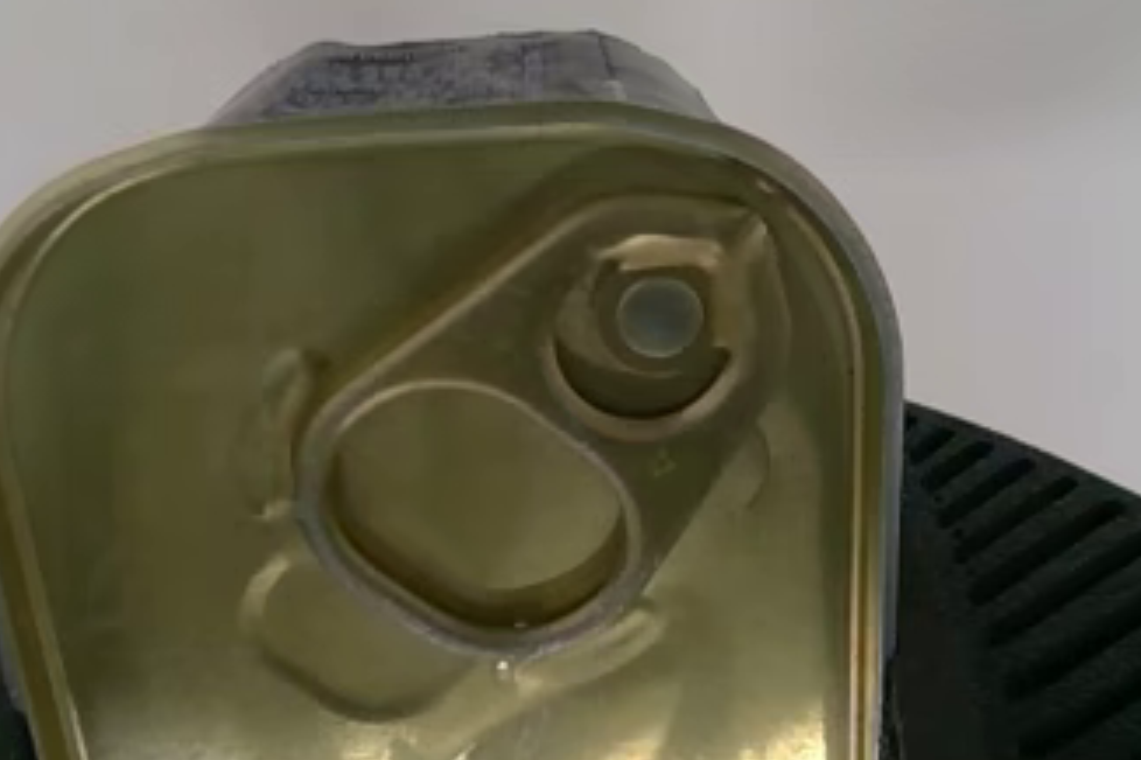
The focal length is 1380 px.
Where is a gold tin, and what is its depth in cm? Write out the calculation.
Location: (425, 467)
Edge pixels: (5, 644), (880, 644)
Size in pixels = 880 - 5 = 875 px
True size ≈ 5.3 cm
Depth = focal length * true size / size in pixels = 1380 * 5.3 / 875 = 8.4 cm
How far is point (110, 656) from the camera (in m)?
0.082
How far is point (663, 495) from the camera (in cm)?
8.2
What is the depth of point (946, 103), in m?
0.232
